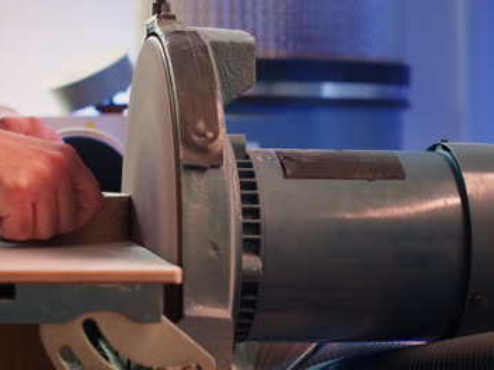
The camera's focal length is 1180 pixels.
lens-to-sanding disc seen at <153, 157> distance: 105 centimeters
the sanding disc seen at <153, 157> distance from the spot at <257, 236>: 12 centimeters
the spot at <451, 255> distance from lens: 104 centimeters
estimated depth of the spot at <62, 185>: 103 centimeters
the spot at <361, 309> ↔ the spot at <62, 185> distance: 29 centimeters
